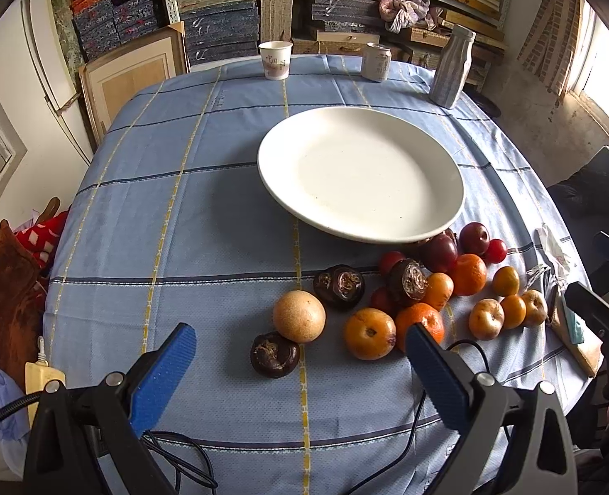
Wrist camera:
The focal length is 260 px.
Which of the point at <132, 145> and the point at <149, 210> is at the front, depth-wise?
point at <149, 210>

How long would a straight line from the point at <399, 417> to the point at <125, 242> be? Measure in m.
0.357

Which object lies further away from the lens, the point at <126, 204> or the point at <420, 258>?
point at <126, 204>

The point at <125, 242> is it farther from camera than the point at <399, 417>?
Yes

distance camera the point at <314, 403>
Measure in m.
0.190

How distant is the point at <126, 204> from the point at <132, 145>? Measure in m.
0.147

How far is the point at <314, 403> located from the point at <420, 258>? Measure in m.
0.171

